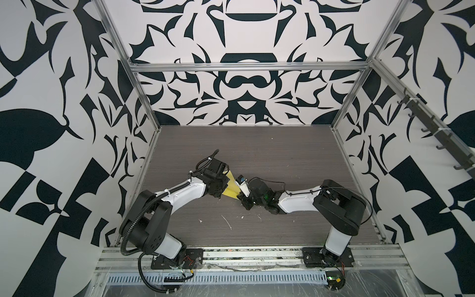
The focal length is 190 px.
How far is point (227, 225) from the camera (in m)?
0.85
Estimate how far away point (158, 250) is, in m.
0.54
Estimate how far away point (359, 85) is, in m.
1.03
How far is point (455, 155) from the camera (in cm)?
56.4
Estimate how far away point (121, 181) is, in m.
0.91
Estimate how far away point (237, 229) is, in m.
0.83
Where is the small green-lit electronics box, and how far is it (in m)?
(334, 278), 0.726 m
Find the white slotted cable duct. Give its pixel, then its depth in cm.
(294, 277), 71.7 cm
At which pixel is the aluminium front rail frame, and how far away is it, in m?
(389, 258), 0.776 m
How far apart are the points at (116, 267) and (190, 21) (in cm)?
105.5
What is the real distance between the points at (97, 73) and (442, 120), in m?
1.27
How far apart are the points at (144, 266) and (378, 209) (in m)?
1.07
